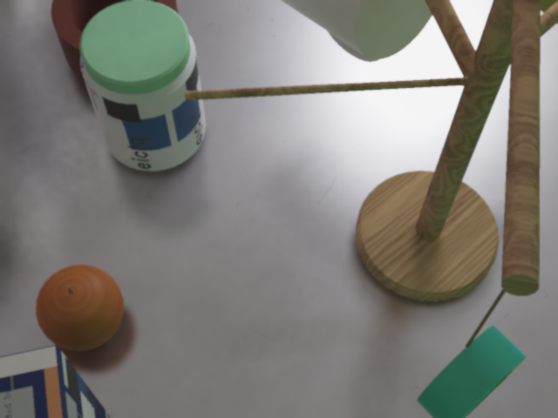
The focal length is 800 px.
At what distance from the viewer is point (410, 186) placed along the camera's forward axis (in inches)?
25.45

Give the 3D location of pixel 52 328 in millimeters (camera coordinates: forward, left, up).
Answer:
(555, 157, -83)

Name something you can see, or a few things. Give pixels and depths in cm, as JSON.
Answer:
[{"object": "jar", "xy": [143, 84], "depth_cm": 56.5}]

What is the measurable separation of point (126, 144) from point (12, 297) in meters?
0.146

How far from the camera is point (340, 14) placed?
0.519 metres

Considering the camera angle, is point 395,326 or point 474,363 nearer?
point 474,363

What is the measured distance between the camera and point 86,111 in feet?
2.287

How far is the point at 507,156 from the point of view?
0.975ft

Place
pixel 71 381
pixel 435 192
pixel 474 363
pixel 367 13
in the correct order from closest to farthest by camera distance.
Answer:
1. pixel 474 363
2. pixel 71 381
3. pixel 367 13
4. pixel 435 192

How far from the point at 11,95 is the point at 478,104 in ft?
1.400

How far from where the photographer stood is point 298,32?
739 mm

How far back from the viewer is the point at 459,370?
33.6cm

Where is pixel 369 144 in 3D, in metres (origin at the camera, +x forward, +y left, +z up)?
(0.682, -0.077, 0.055)

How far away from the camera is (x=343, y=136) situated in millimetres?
686

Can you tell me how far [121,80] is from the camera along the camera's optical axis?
0.564 metres

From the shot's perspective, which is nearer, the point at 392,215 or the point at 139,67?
the point at 139,67

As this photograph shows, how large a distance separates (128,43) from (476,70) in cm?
26.1

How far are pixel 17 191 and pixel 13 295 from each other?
9.3cm
